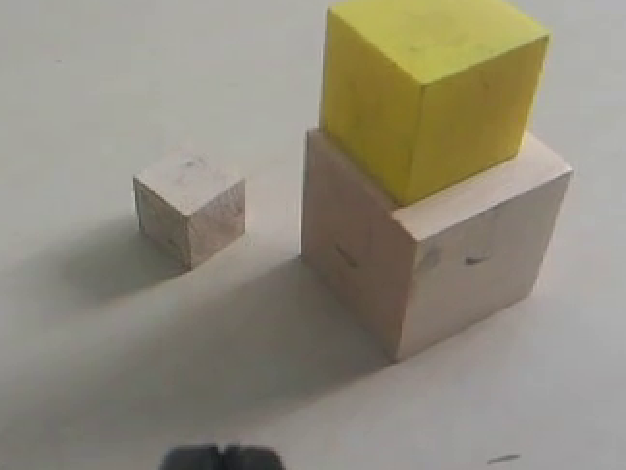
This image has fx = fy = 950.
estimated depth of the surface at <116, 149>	20.8 in
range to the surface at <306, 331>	17.4 in
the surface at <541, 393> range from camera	16.7 in
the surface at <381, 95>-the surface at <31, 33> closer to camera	the surface at <381, 95>
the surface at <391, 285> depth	16.0 in
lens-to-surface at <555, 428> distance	16.2 in
